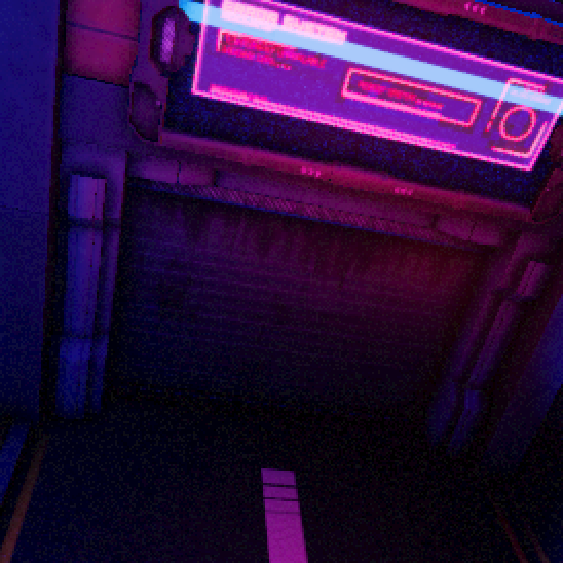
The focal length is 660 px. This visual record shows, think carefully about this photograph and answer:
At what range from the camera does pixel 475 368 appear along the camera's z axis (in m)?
7.30

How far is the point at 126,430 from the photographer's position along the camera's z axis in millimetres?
6923

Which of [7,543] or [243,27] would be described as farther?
[7,543]

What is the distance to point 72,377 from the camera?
668 cm

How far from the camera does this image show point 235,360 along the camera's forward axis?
747 centimetres

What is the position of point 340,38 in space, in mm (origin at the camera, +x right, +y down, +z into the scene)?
(446, -1761, 4969)

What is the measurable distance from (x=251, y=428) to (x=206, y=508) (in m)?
1.37

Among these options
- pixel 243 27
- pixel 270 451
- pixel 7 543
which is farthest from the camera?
pixel 270 451

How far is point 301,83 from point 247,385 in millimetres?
3729

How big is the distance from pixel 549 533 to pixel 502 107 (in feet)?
14.9

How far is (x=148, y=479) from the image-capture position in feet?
20.8

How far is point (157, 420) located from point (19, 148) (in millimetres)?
3192

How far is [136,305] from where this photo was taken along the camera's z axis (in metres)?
7.06

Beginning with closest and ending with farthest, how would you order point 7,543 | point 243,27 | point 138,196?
point 243,27, point 7,543, point 138,196

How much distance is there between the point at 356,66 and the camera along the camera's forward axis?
5095 mm

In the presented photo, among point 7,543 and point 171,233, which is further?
point 171,233

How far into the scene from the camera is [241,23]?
489 cm

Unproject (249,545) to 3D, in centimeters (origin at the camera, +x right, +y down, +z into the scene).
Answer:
(-28, 243, 586)

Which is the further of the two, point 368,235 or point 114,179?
point 368,235

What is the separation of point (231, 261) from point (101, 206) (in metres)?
1.50

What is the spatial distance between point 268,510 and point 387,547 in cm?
122

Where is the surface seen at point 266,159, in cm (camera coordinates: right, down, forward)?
(-11, -96, 543)

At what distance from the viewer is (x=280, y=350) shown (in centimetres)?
747
